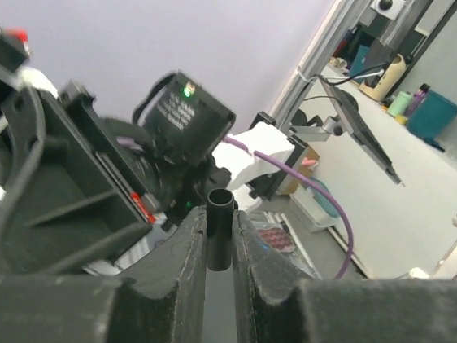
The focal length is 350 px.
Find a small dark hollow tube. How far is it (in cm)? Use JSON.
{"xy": [219, 198], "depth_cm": 14.1}
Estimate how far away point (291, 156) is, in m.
0.52
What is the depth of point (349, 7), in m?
0.66
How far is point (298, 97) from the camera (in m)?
0.75
